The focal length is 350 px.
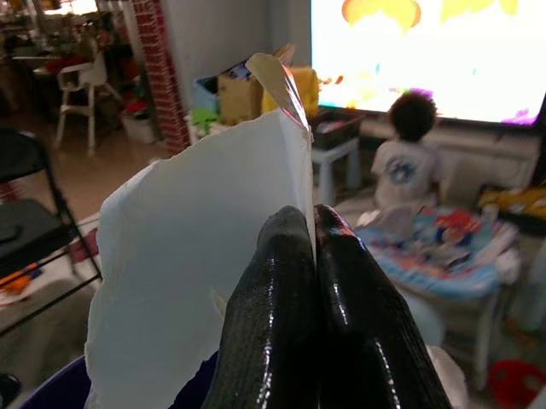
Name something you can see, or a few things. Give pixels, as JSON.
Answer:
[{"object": "paper", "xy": [196, 255]}]

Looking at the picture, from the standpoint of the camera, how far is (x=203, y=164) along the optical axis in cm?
13.0

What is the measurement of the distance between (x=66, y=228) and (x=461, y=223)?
122.9 centimetres

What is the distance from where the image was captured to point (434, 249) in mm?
1102

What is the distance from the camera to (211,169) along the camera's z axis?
0.130 m

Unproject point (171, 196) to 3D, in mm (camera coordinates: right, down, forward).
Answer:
(-38, -1, 132)

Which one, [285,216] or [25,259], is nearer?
[285,216]

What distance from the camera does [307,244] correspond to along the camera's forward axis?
2.77 inches

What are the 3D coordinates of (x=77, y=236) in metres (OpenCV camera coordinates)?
(-0.585, 0.109, 1.030)

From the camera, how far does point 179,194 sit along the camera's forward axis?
13.1 centimetres

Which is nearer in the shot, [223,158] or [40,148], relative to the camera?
[223,158]

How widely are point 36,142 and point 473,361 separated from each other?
50.92 inches

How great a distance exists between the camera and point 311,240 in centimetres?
7.3

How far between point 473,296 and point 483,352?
168 mm

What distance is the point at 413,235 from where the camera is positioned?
116.4 cm

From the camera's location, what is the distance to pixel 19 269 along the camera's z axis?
918 mm

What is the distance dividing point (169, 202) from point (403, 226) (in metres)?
1.116

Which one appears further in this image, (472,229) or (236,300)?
(472,229)
